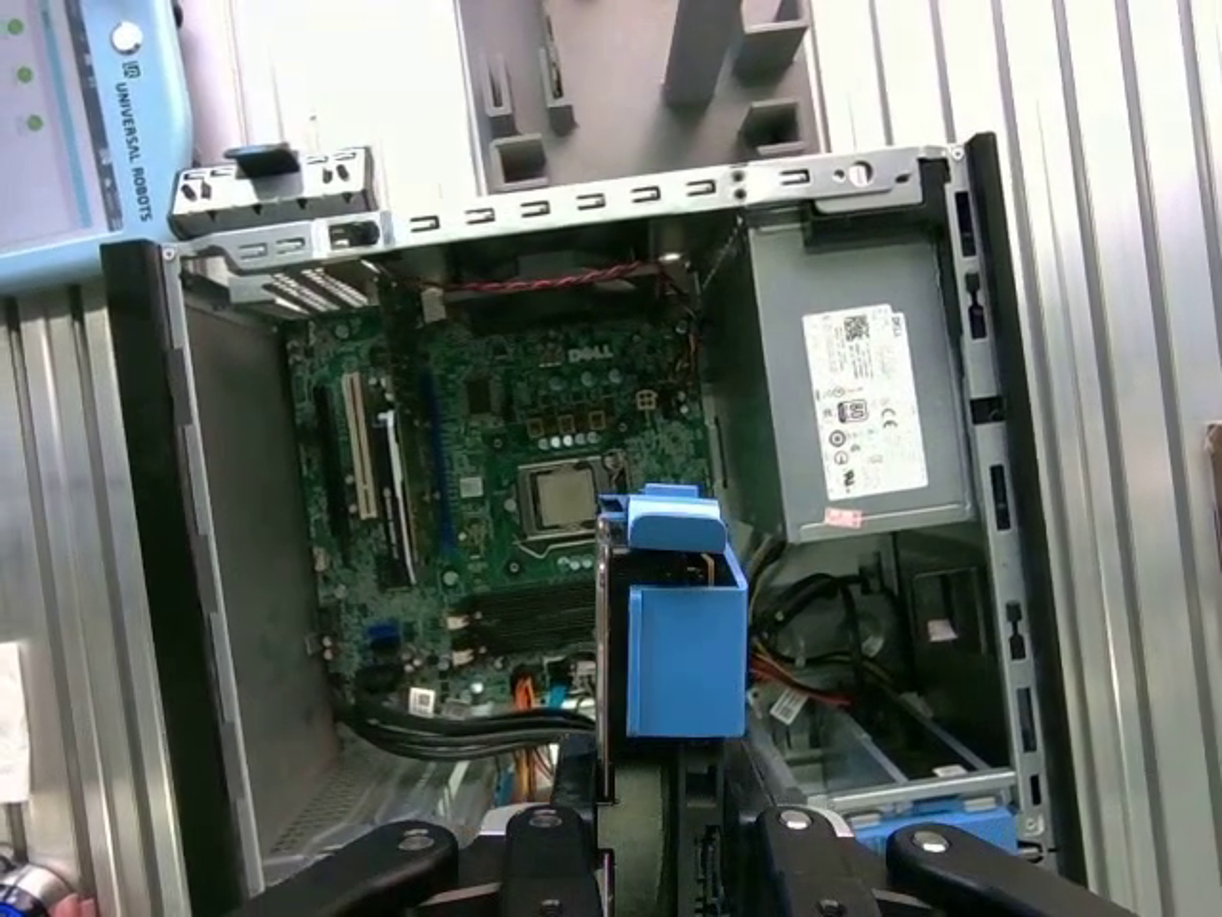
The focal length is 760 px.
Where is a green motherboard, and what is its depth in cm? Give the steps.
Position in the image: (464, 444)
Edges: (308, 515), (708, 465)
Size in pixels = sqrt((708 - 308)^2 + (515 - 465)^2) = 403 px
Real size ≈ 24.1 cm
Distance = focal length * real size / size in pixels = 760 * 24.1 / 403 = 45.4 cm
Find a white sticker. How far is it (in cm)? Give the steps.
Position in the image: (867, 419)
Edges: (852, 310), (878, 494)
Size in pixels = sqrt((878 - 852)^2 + (494 - 310)^2) = 186 px
Real size ≈ 7.7 cm
Distance = focal length * real size / size in pixels = 760 * 7.7 / 186 = 31.5 cm
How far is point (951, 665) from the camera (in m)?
0.381
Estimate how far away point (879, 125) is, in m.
0.473
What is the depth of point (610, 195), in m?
0.297
